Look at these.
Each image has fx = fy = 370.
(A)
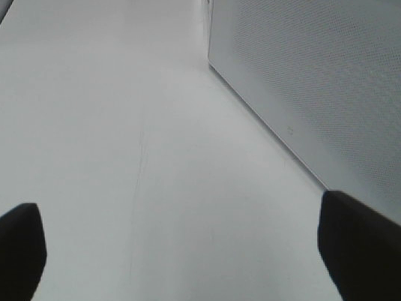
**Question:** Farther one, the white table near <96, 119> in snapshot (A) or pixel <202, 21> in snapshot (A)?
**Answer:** pixel <202, 21> in snapshot (A)

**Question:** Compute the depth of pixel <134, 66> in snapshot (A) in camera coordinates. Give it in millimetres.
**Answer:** 550

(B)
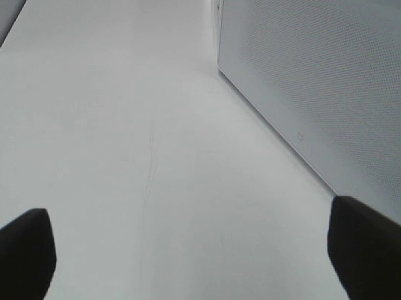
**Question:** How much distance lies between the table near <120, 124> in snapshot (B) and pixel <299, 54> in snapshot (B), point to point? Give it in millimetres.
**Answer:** 241

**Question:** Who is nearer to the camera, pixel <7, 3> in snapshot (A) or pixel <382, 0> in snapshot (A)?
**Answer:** pixel <382, 0> in snapshot (A)

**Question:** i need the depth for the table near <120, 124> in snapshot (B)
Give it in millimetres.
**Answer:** 485

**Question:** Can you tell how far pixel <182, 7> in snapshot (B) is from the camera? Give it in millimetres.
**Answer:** 671

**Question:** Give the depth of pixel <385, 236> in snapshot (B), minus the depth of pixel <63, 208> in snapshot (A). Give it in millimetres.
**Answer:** -306

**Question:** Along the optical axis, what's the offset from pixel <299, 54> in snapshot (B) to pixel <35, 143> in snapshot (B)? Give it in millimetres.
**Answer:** 80

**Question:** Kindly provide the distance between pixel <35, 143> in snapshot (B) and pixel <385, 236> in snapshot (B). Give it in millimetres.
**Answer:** 446

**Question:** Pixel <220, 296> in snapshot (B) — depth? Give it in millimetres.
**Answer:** 352

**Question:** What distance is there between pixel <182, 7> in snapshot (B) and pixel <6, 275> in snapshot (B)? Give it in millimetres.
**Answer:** 648

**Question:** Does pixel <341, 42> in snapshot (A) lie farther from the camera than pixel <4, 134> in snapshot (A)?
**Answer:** no

